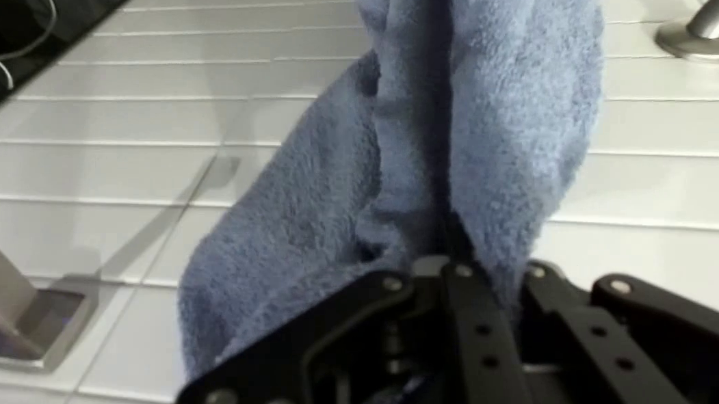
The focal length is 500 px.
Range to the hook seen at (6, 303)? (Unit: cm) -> Around 29.2 centimetres.
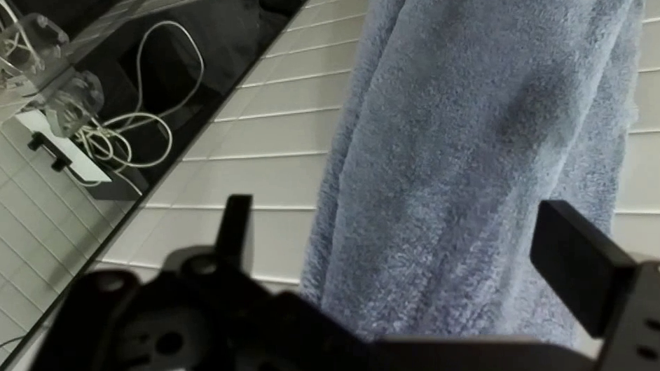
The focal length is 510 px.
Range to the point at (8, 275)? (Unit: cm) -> Around 154.6 centimetres.
